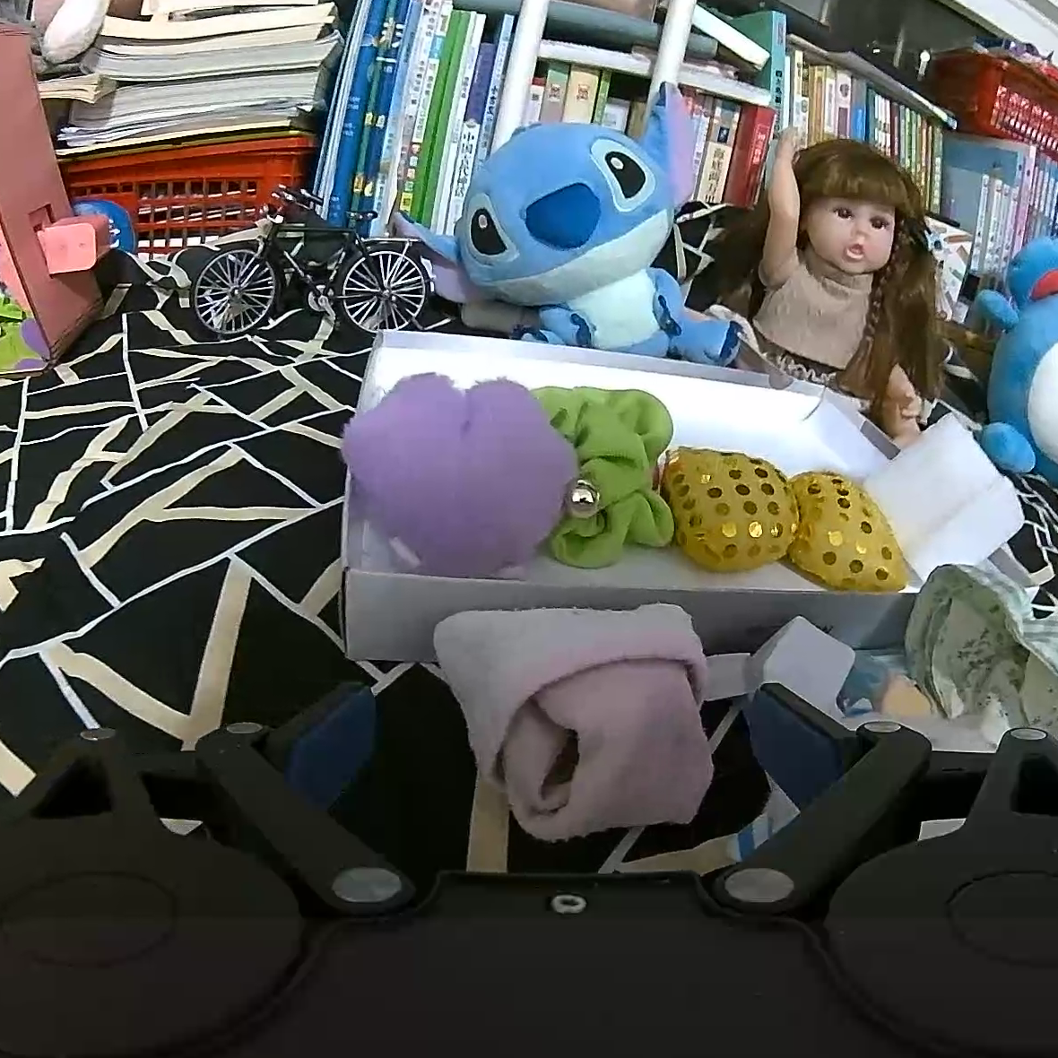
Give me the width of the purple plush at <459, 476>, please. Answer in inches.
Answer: About 2.9 inches.
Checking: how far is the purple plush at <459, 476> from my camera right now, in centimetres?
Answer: I'd say 22.4 centimetres.
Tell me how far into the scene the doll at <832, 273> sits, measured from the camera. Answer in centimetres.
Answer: Its depth is about 45.4 centimetres.
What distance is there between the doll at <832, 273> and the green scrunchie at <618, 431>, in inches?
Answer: I'd say 12.2 inches.
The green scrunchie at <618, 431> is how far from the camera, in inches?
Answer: Its depth is about 10.2 inches.
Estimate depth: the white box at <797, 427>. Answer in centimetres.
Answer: About 43.6 centimetres.
